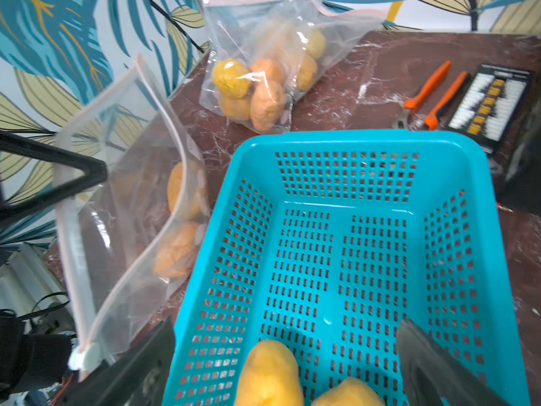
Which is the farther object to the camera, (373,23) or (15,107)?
(15,107)

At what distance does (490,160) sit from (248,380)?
0.383 metres

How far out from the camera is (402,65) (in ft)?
1.325

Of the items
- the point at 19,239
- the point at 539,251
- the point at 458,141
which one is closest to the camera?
the point at 458,141

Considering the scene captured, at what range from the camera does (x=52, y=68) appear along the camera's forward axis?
1.583 ft

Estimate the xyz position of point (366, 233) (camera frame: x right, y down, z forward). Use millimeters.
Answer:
(132, 38, 305)

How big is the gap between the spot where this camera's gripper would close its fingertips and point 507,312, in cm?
16.5

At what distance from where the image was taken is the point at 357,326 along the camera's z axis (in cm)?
26.0

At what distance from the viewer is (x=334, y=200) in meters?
0.323

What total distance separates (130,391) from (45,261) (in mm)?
593

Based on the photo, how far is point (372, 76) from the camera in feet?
1.364

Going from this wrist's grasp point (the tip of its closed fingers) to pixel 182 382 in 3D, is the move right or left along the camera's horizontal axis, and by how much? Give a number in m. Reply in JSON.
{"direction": "left", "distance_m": 0.090}

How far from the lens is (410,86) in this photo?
0.378 meters

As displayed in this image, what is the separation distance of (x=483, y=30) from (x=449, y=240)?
0.446 m

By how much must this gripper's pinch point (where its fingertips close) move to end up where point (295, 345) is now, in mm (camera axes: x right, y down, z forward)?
(25, 109, 178)

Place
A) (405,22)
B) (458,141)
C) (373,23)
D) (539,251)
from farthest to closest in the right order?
(405,22) > (373,23) > (539,251) > (458,141)

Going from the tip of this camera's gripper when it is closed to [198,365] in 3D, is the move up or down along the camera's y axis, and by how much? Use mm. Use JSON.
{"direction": "down", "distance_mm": 111}

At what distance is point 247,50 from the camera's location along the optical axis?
41.7 cm

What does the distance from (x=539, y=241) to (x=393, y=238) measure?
0.149 metres

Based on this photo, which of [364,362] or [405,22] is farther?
[405,22]

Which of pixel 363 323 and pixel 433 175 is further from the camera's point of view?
pixel 363 323

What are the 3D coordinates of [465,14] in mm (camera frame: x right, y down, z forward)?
(364, -327, 397)

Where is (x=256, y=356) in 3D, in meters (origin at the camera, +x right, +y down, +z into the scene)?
(-0.014, 0.148, 0.238)

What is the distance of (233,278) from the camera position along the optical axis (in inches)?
10.88

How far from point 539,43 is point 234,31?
19.85 inches

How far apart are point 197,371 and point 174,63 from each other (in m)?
0.726

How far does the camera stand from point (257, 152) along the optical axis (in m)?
0.298
